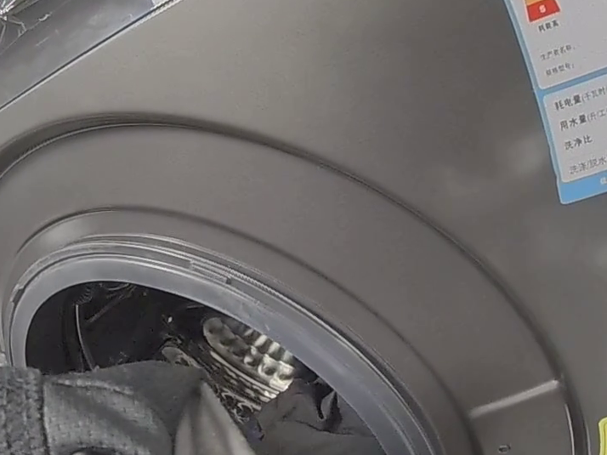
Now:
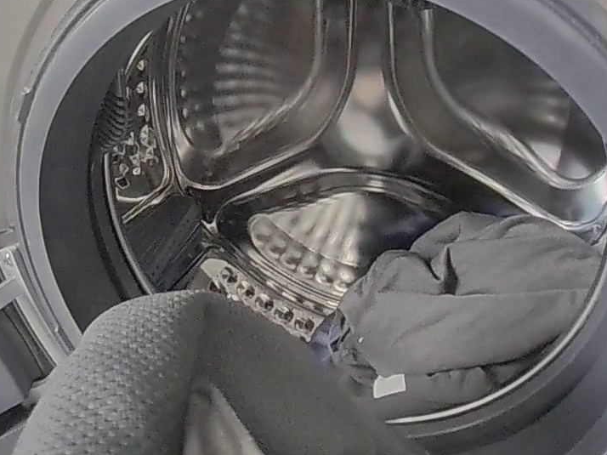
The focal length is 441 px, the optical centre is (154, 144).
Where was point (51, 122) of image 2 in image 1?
[35, 311]
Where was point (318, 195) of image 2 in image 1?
hidden
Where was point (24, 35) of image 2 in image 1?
[17, 247]
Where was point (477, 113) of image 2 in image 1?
hidden
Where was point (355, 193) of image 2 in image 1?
hidden
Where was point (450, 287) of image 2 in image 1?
[333, 424]
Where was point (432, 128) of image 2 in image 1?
hidden
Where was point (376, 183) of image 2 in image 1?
hidden
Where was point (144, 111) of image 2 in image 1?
hidden
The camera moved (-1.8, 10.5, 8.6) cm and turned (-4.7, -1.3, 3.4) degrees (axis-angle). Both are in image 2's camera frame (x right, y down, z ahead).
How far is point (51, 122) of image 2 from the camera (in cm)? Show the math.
Same point in image 1: (35, 311)
Lens distortion: too large to triangulate
Depth by eye ≈ 20.9 cm
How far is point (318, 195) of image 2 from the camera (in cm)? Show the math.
Same point in image 1: hidden, so can't triangulate
Depth by eye ≈ 45.5 cm
